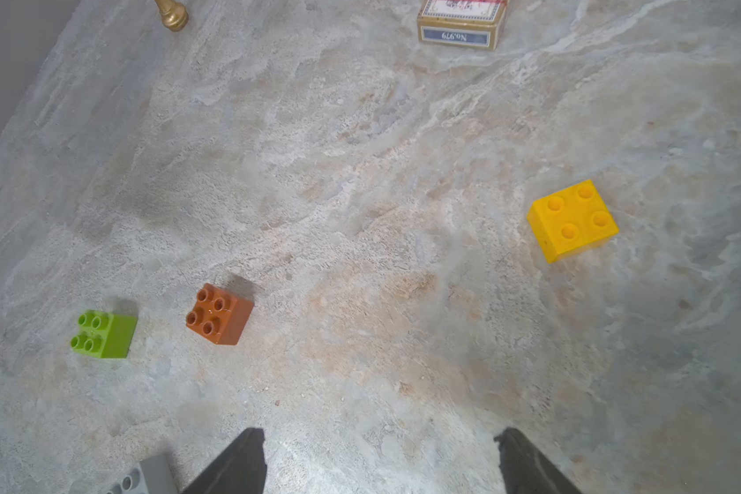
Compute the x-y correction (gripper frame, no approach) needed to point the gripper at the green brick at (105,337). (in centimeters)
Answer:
left: 21.6 centimetres, then down: 5.9 centimetres
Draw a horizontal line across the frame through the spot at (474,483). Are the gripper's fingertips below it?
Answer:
no
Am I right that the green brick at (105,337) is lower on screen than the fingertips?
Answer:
no
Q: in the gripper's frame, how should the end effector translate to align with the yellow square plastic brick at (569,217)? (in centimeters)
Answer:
right: 10.4 centimetres, then up: 4.0 centimetres
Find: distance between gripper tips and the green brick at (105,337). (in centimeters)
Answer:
25.5 centimetres
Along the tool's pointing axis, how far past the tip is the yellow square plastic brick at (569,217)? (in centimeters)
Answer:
9.6 centimetres
